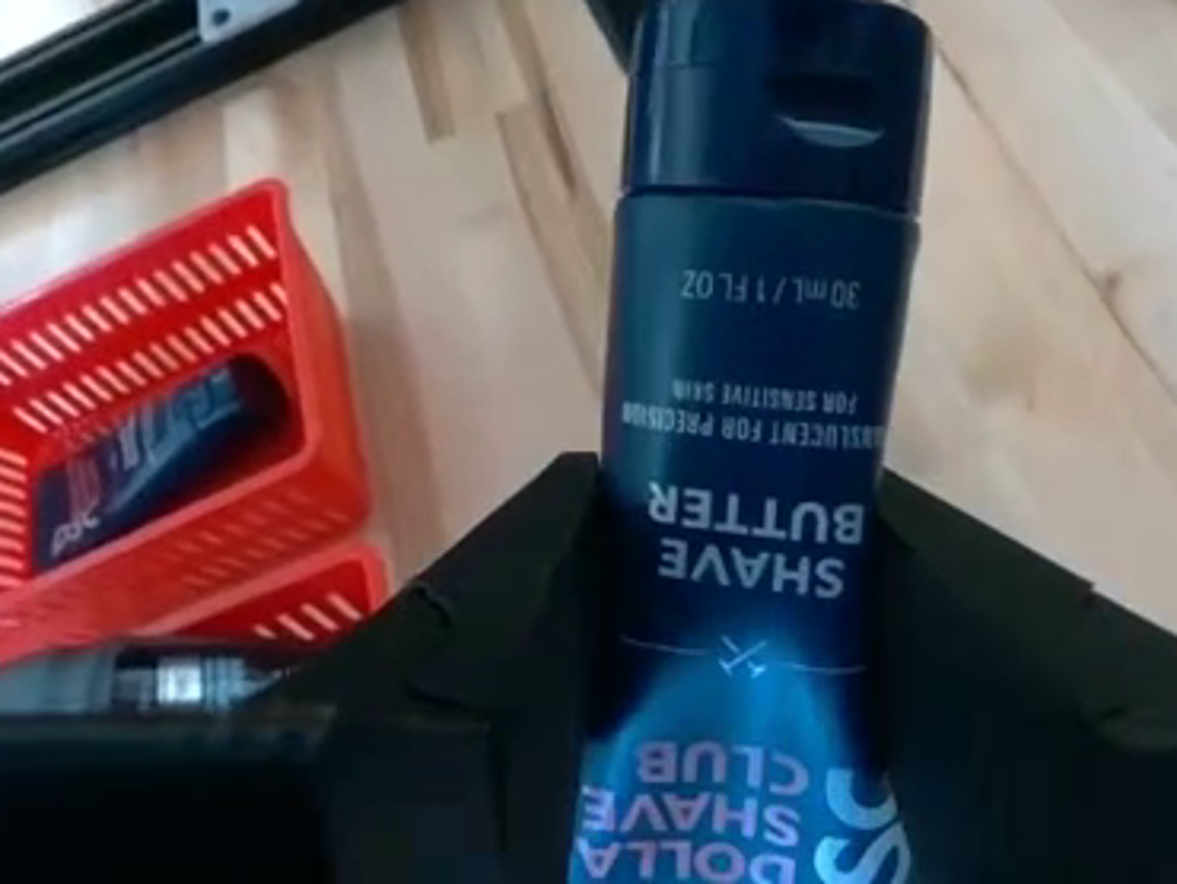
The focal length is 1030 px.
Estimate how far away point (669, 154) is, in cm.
8.9
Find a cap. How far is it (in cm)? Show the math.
Position in the image: (777, 71)
Edges: (630, 83), (928, 107)
Apparent size = √((928 - 630)² + (107 - 83)²) = 299 px
Physical size ≈ 2.6 cm
Depth = focal length × physical size / apparent size = 1030 × 2.6 / 299 = 9.0 cm
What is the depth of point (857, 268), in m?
0.09
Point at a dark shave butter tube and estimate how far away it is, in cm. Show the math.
Position in the image: (733, 777)
Edges: (602, 432), (881, 438)
Apparent size = √((881 - 602)² + (438 - 432)²) = 279 px
Physical size ≈ 2.5 cm
Depth = focal length × physical size / apparent size = 1030 × 2.5 / 279 = 9.2 cm
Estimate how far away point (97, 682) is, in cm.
23.0
